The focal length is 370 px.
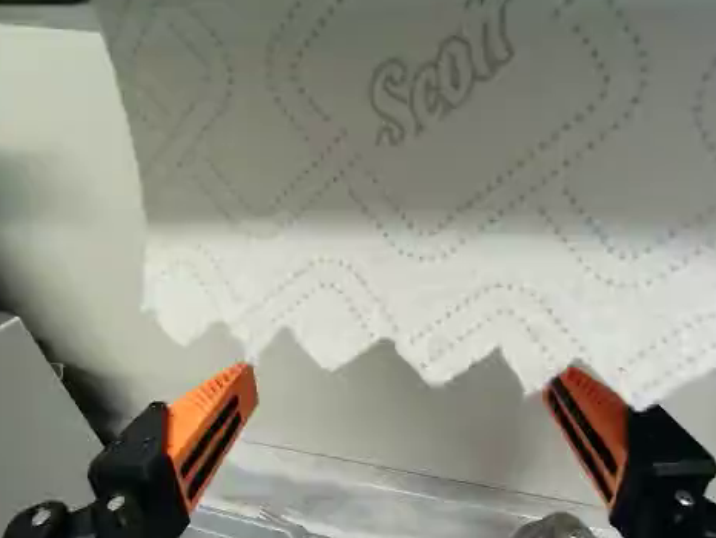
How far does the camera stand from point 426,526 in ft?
1.32

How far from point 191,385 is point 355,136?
1.502 ft

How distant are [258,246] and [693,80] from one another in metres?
0.09

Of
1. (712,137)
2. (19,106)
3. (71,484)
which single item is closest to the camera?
(712,137)

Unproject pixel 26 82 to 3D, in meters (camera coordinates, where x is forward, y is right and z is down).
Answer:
(0.333, -0.272, -0.154)

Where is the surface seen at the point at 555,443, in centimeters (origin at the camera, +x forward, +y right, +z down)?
(32.7, 18.9, 16.7)

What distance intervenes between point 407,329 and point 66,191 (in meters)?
0.42

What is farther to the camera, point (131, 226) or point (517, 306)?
point (131, 226)

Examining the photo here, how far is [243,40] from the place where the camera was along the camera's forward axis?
0.08 metres

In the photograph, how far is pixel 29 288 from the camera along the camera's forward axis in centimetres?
46.6

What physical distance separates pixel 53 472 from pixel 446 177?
511 millimetres

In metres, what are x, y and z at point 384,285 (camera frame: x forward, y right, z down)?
(0.083, 0.006, 0.004)

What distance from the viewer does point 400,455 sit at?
15.84 inches

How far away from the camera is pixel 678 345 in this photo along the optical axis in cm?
6.5

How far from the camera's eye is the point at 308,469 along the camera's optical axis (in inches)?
17.33

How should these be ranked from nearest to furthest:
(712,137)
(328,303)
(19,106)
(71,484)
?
(712,137)
(328,303)
(19,106)
(71,484)

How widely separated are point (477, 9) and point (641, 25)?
2.7cm

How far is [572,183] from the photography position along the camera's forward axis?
0.222ft

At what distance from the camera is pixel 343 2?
0.07m

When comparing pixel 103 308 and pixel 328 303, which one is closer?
pixel 328 303

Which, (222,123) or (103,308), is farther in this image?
(103,308)

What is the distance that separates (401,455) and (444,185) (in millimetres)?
398

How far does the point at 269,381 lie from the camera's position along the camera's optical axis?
412 millimetres
